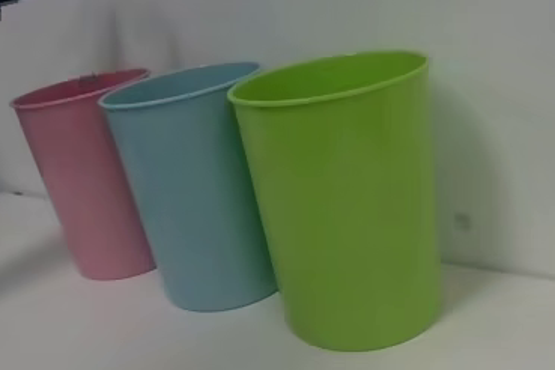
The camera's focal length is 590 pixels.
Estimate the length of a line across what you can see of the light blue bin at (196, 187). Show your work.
Real size ≈ 26.0 cm
Edges: (179, 73), (198, 311)
Size in the image = sqrt((198 - 179)^2 + (311 - 73)^2) = 239 px
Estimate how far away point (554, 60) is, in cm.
46.9
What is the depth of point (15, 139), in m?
1.033
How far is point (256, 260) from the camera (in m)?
0.599
